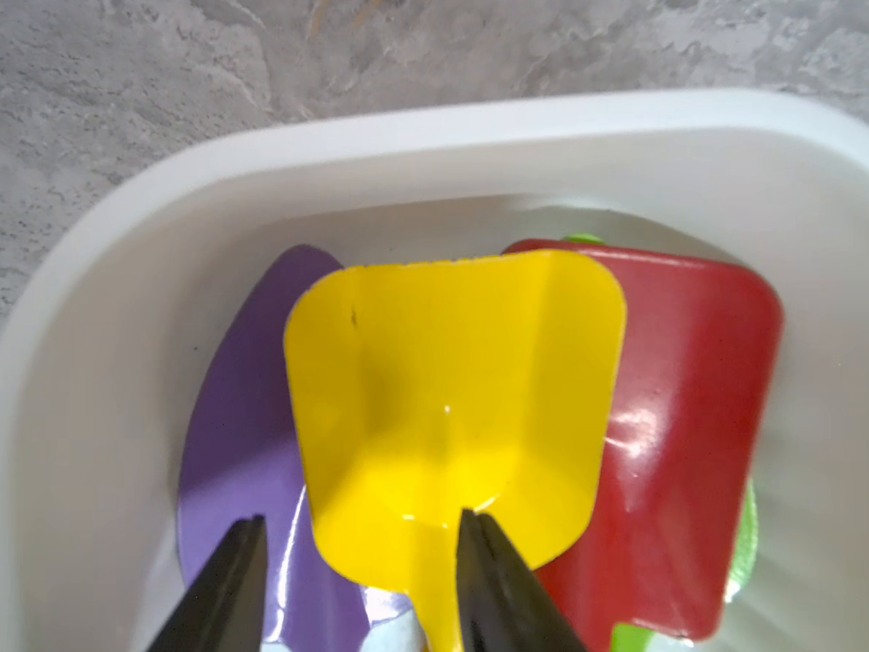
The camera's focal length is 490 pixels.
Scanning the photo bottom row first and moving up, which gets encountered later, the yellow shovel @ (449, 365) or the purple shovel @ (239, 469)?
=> the yellow shovel
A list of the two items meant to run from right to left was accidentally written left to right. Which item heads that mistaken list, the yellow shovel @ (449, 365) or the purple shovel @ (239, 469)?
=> the purple shovel
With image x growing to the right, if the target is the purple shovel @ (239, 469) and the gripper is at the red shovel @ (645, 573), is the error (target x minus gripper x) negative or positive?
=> negative
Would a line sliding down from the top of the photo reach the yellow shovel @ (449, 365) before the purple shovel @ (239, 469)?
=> yes
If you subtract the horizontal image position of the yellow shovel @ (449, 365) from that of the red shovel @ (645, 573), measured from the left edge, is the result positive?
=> yes
